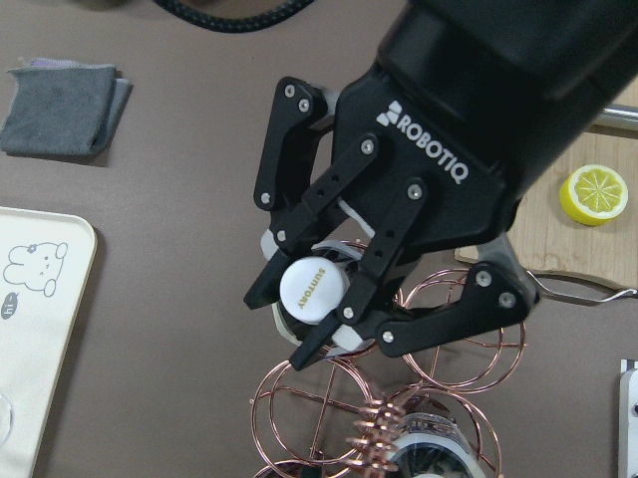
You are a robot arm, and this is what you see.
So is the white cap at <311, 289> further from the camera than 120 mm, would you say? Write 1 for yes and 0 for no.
1

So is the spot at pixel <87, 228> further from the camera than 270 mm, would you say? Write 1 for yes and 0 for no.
1

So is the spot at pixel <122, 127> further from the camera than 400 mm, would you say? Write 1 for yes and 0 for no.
1

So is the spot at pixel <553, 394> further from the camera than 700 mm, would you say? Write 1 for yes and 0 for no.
0

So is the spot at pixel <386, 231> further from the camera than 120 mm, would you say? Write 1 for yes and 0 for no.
1

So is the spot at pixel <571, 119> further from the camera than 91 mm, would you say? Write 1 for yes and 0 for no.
1

